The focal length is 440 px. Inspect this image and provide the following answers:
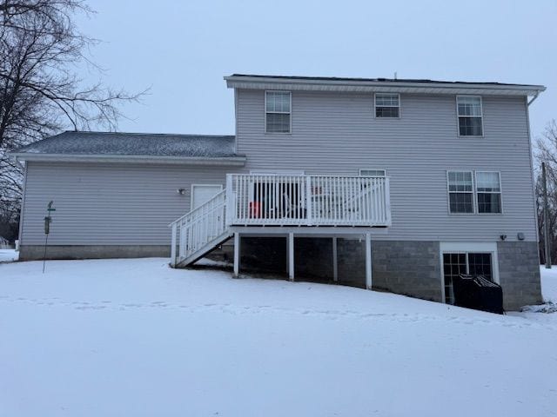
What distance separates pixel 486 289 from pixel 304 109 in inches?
287

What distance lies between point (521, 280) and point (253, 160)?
895cm

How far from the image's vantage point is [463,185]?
44.6 feet

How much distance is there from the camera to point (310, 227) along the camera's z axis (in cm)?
1028

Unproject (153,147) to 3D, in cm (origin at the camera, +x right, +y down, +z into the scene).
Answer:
(-401, -197, 1403)

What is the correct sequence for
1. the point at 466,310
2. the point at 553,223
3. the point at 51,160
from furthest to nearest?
the point at 553,223, the point at 51,160, the point at 466,310

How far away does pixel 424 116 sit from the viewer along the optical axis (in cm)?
1380

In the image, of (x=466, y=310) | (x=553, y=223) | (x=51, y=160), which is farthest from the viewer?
(x=553, y=223)

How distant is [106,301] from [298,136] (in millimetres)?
7756

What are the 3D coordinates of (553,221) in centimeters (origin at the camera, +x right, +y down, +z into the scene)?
(2406, 111, 3828)

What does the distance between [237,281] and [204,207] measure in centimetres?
211

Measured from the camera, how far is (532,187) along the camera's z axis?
13.7 m

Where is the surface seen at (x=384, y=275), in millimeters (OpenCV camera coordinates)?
(3165, 2019, 13078)

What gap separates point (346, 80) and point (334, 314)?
8.17 metres

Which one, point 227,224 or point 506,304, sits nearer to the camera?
point 227,224

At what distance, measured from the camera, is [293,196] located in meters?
10.2

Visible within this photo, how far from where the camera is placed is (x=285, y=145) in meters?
13.4

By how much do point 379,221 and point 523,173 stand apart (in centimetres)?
652

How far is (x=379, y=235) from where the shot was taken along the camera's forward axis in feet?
43.3

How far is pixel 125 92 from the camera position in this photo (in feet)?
63.1

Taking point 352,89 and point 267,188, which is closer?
point 267,188

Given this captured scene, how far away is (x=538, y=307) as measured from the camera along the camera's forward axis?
1278 cm

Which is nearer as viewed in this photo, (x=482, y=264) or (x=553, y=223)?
(x=482, y=264)
